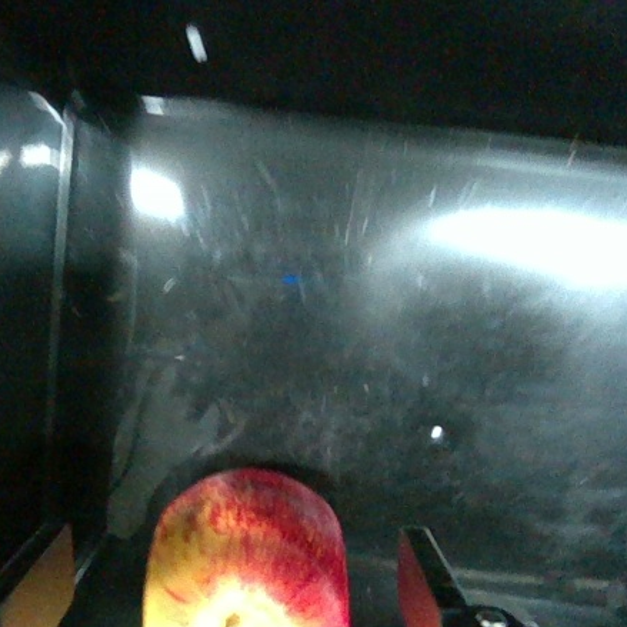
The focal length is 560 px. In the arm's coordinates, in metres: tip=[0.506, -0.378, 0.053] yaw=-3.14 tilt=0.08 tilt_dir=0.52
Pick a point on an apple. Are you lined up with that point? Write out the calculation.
Apple: at (244, 606)
Spot straight below the gripper: (235, 558)
Offset right in the picture ≈ 0.004 m
Offset up in the picture ≈ -0.007 m
Picture right, in the arm's axes = (cos(yaw), sin(yaw)) = (cos(-3.14), sin(-3.14)) = (-1.000, -0.002)
Picture up, in the arm's axes = (-sin(yaw), cos(yaw)) = (0.002, -1.000)
Move = offset right × picture right + offset up × picture up = 0.004 × (-1.000, -0.002) + (-0.007) × (0.002, -1.000) = (-0.004, 0.007) m
Target = tip + move = (0.506, -0.378) + (-0.004, 0.007) = (0.502, -0.371) m
Length of the move = √((-0.004)² + 0.007²) = 0.008 m
Lined up (within 0.02 m)? 0.008 < 0.02, so yes
